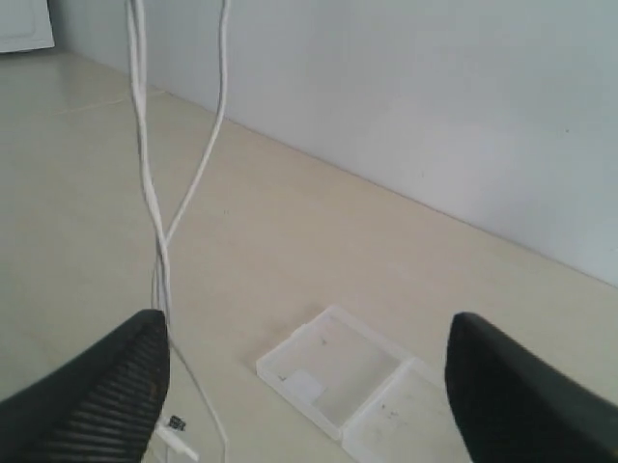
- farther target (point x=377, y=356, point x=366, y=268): Point x=366, y=268.
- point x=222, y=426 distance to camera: 14.6 in.
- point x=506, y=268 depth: 22.8 in.
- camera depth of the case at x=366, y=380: 16.5 in.
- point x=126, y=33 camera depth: 41.0 in.
